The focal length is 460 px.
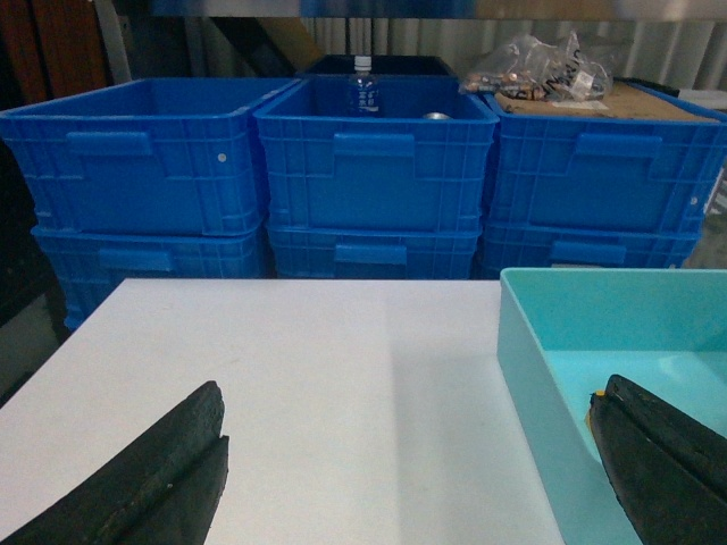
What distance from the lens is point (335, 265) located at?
68.4 centimetres

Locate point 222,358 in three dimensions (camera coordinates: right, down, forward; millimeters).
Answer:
(-164, 79, 495)

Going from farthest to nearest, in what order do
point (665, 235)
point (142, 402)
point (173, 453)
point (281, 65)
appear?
point (281, 65) > point (665, 235) > point (142, 402) > point (173, 453)

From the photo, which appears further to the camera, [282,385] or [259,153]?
[259,153]

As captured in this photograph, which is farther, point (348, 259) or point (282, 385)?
point (348, 259)

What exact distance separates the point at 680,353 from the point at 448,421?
0.280m

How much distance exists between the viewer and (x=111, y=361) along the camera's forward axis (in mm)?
488

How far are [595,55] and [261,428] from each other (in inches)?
34.29

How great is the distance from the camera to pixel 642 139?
1.936 feet

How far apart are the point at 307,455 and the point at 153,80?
2.743 ft

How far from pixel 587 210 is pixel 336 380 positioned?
0.448 m

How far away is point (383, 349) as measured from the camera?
1.667ft

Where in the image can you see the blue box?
(545,341)

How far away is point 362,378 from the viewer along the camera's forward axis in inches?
18.37

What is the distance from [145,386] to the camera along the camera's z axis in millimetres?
455

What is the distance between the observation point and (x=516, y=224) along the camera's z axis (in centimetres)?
67.9

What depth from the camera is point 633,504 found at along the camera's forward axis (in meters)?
0.093

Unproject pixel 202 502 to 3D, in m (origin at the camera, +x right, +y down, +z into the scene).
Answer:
(-0.034, 0.044, 0.091)
